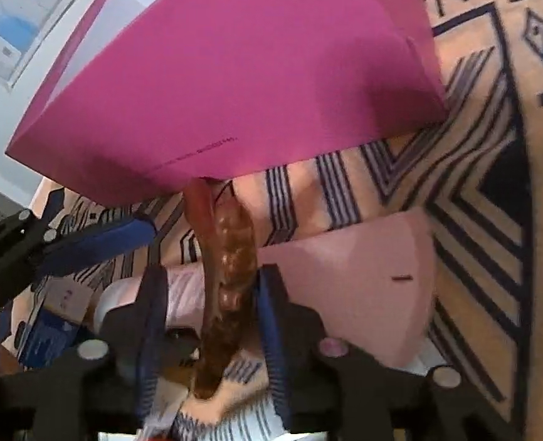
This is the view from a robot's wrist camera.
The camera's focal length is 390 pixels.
Along the viewing axis, pixel (x=304, y=46) lies beyond pixel (x=338, y=356) by 4 cm.
In camera coordinates, pixel (x=64, y=294) has a depth of 20 cm.
Of pixel (x=465, y=73) and pixel (x=168, y=255), the one sitting further away is pixel (x=168, y=255).
Weighing pixel (x=115, y=404) against pixel (x=113, y=53) for camera distance, the nearer is pixel (x=115, y=404).
The Euclidean distance from pixel (x=115, y=404) to pixel (x=465, y=73) measures 17 cm.
